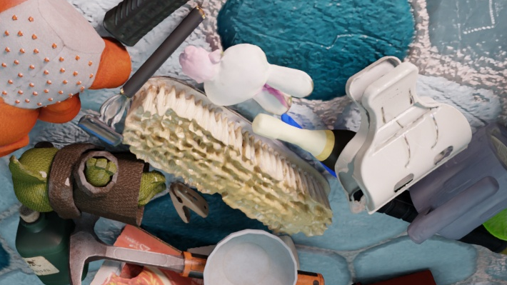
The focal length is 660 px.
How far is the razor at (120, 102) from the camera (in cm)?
56.4
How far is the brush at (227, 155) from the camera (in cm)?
67.3
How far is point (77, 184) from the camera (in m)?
0.636
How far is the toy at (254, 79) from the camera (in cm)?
58.9
